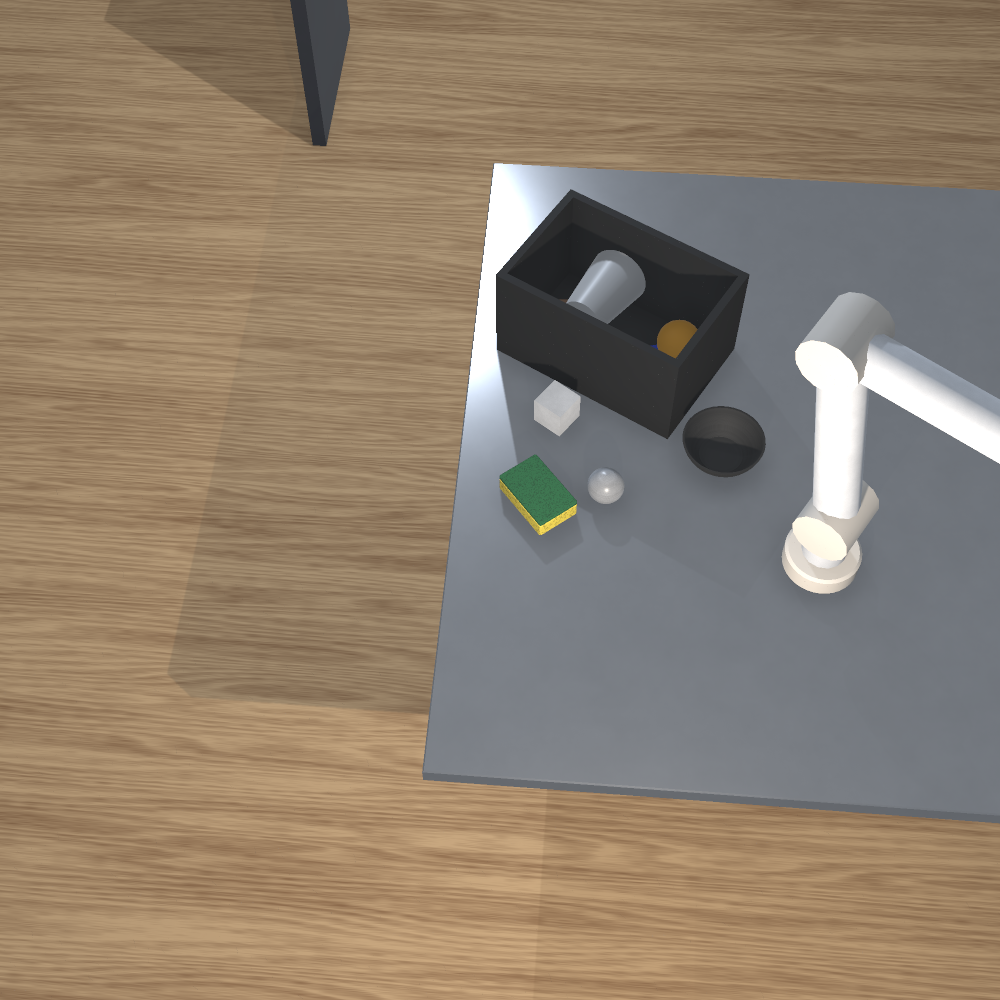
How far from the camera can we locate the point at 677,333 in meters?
2.134

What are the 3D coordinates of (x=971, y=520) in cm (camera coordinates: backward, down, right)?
(-204.4, 2.9, 66.1)

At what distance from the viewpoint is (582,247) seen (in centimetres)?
222.3

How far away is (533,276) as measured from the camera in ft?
7.101

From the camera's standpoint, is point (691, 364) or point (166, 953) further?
point (166, 953)

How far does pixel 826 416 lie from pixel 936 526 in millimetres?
412

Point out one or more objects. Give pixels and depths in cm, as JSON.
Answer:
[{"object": "bowl", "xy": [723, 441], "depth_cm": 211.4}, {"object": "block", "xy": [557, 407], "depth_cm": 209.5}]

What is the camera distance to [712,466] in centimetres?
209.1

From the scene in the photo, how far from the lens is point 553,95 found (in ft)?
12.023

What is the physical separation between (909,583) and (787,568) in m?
0.169

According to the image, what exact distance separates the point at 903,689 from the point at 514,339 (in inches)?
29.42

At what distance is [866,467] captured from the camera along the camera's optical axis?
209.3 cm

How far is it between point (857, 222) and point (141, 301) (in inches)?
66.78

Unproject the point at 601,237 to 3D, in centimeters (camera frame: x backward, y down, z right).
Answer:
(-217.9, -39.2, 15.2)

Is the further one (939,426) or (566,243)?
(566,243)

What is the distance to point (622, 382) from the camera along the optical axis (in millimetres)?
2082

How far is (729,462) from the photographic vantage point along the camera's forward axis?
209.5 centimetres

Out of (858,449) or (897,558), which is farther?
(897,558)
